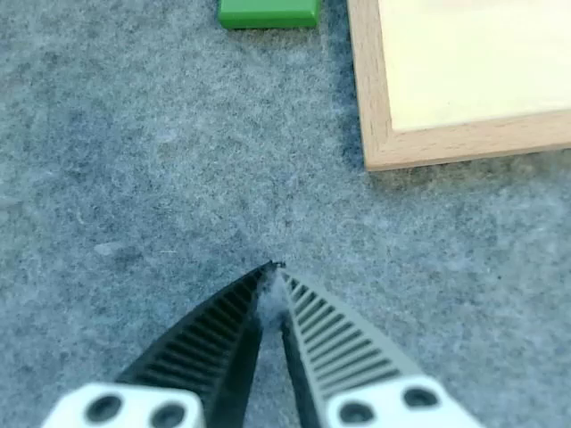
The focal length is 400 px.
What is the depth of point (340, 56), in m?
0.141
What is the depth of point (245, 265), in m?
0.140
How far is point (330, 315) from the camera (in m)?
0.099
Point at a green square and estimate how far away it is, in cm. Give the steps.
Position in the image: (267, 13)
Edges: (218, 14), (318, 14)
Size in the image = 318 - 218 = 100 px
Real size ≈ 3.6 cm
Depth = focal length * real size / size in the image = 400 * 3.6 / 100 = 14.4 cm
